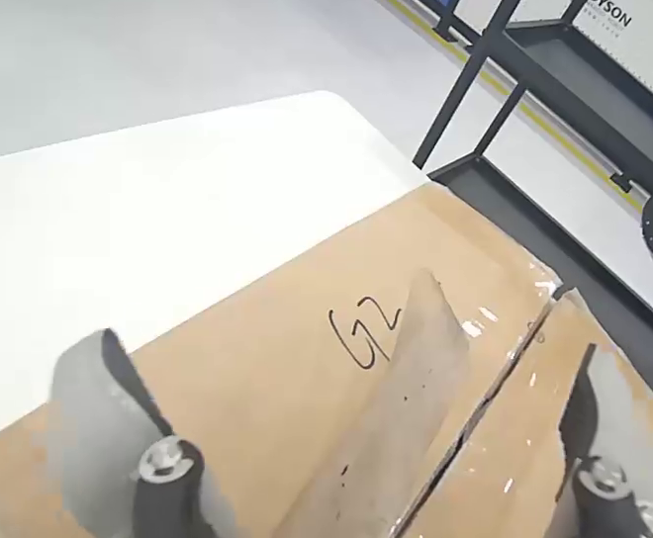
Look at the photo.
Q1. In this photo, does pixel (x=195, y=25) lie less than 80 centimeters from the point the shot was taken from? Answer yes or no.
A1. no

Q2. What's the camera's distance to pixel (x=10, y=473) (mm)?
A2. It's 142 millimeters away.

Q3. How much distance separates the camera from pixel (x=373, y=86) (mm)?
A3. 2219 millimeters or so.

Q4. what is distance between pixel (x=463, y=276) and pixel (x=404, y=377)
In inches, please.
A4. 3.8 inches

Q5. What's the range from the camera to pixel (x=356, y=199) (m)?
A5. 0.578 meters, roughly.

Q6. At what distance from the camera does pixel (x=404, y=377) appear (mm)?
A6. That's 211 millimeters.

